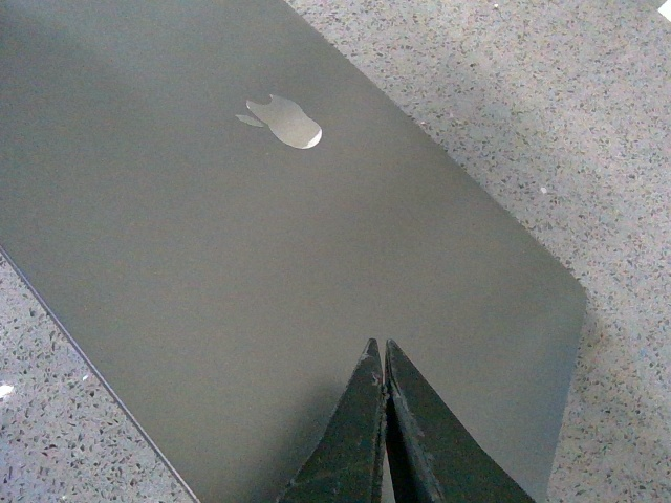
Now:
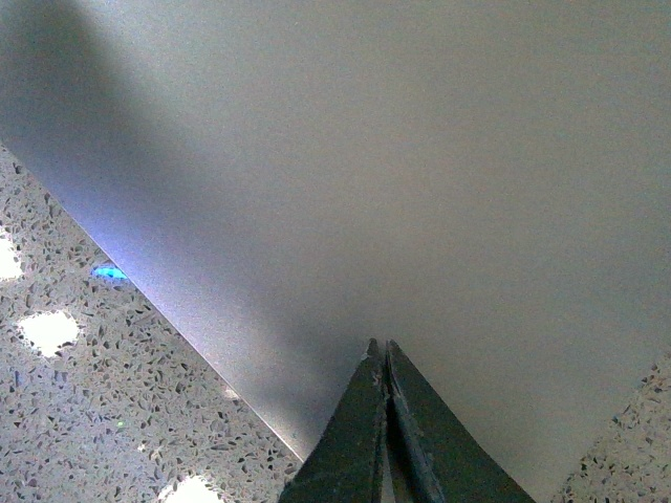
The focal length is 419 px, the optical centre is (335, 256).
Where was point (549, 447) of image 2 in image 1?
out of view
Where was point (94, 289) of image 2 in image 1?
[78, 406]
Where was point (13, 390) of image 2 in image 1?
[4, 482]
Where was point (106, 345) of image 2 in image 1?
[81, 448]
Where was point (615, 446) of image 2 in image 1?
out of view
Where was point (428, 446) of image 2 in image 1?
on the gripper
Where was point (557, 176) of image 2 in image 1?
hidden
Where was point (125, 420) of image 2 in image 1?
out of view
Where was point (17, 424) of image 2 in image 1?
out of view
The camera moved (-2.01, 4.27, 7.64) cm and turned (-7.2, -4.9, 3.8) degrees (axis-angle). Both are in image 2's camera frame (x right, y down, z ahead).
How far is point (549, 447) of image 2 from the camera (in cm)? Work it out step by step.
Match in image 1: out of view, so can't triangulate
Depth by eye: about 12.6 cm
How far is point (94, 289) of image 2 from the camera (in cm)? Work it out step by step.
Match in image 1: (78, 406)
Lens distortion: small
With the camera's turn undone = (78, 406) rotated by (7.2, 4.9, -3.8) degrees = (141, 358)
Parallax in y = 358 - 289 = 69 px
Pixels from centre = 358 - 256 = 102 px
Depth = (focal length * move down - pixels from centre * move ahead) / parallax = (419 * 4.27 - 102 * 7.64) / 69 = (1789.13 - 779.28) / 69 = 1009.85 / 69 = 14.6 cm
